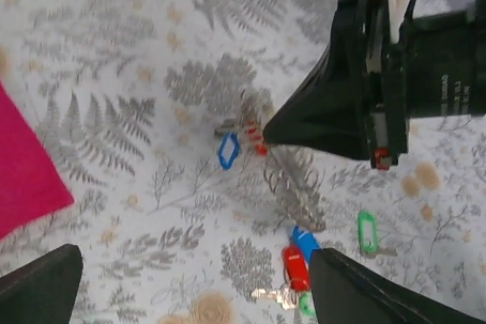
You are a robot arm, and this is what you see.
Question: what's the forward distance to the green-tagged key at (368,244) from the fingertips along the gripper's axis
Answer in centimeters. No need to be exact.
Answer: 18

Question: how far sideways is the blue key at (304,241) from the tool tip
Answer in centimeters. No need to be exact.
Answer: 11 right

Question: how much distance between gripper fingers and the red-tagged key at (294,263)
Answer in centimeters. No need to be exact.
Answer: 29

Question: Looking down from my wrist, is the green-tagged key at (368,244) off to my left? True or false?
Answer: false

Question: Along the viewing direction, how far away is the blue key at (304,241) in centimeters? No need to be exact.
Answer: 43

